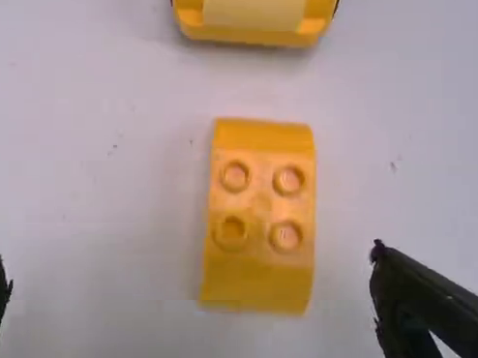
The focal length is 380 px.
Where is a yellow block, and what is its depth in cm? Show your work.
Position in the image: (261, 205)
Edges: (254, 311), (268, 122)
Size in the image = √((268 - 254)² + (311 - 122)²) = 190 px
Real size ≈ 5.9 cm
Distance from the camera = focal length · real size / size in the image = 380 · 5.9 / 190 = 11.8 cm
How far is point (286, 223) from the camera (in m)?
0.108
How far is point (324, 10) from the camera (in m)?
0.125
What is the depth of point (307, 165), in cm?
11.2
